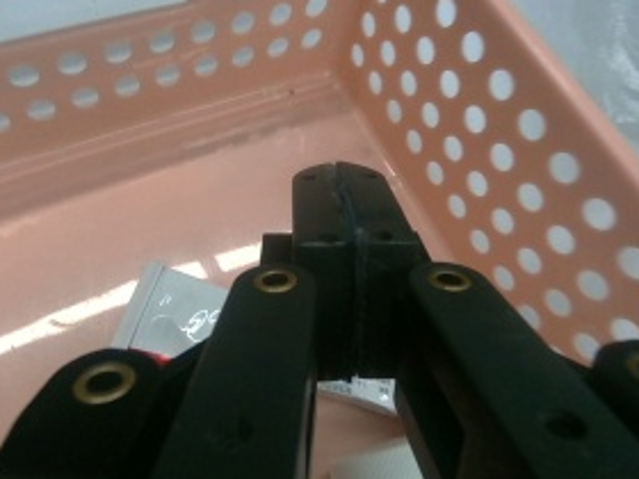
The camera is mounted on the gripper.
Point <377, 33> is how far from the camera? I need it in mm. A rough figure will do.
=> Around 184 mm
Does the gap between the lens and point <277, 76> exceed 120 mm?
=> Yes
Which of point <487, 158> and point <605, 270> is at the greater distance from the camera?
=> Point <487, 158>
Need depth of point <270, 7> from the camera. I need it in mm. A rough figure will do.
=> Around 175 mm
